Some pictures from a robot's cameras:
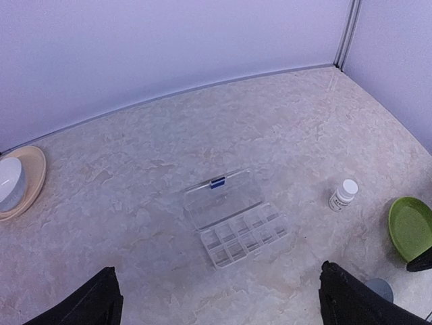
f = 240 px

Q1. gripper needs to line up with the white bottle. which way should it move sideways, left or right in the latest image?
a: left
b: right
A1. b

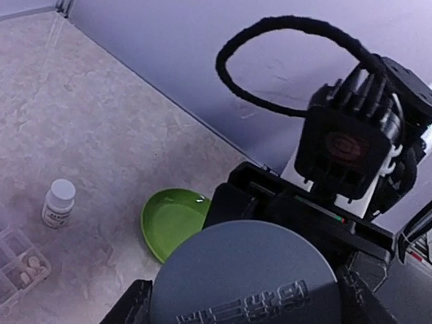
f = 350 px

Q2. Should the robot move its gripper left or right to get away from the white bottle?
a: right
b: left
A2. a

